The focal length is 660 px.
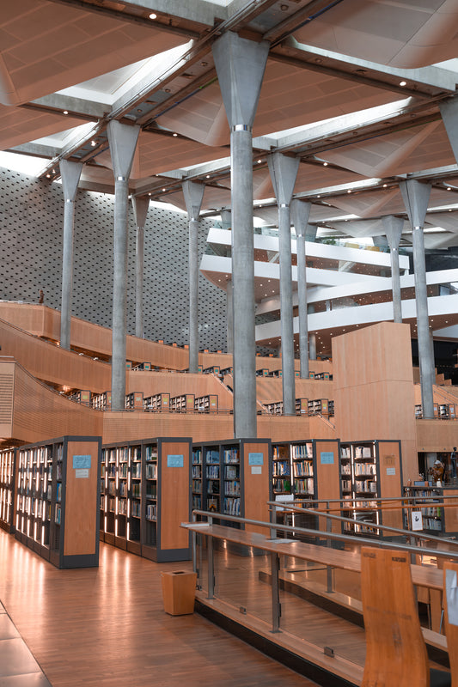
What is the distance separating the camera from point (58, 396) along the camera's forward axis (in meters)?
14.0

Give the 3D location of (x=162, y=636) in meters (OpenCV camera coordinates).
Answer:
(-0.50, 2.20, 4.91)

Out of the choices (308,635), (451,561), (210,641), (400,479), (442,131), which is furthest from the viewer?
(442,131)

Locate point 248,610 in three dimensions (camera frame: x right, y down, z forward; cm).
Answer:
(14, 188, 461)

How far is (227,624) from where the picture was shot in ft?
16.5

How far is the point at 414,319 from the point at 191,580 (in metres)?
26.8

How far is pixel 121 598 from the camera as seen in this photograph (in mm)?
6277

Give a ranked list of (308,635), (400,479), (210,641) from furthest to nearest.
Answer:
(400,479) > (210,641) > (308,635)

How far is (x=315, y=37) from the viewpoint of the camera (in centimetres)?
1338

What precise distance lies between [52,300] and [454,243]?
2041 centimetres

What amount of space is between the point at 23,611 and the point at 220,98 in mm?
13524

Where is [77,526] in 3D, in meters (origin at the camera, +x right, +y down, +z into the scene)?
(-1.92, 2.33, 8.32)

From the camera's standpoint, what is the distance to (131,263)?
29.4m

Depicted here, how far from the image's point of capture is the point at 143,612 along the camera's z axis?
5.70m

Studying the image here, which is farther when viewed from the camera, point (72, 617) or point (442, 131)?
point (442, 131)

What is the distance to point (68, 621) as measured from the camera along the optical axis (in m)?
5.38

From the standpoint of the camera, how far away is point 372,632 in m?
3.18

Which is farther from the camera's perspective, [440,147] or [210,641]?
[440,147]

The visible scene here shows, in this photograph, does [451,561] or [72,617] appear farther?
[72,617]

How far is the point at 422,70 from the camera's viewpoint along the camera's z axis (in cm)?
1552

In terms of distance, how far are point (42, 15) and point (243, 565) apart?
455 inches

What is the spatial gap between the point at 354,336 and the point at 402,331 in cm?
112

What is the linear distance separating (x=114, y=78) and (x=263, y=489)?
12.8m
